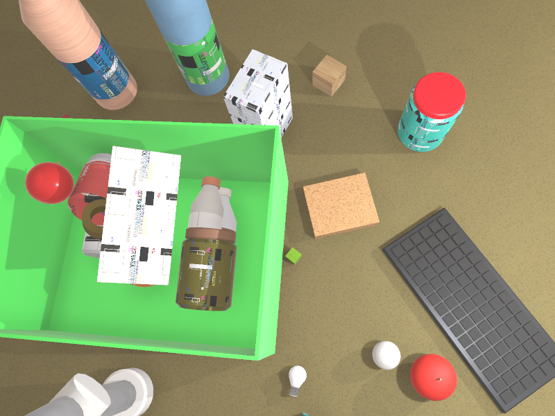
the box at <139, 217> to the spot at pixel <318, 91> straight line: 17.3 inches
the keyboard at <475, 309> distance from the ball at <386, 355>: 6.6 inches
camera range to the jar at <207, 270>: 22.1 inches
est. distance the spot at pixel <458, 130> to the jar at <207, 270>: 20.9 inches
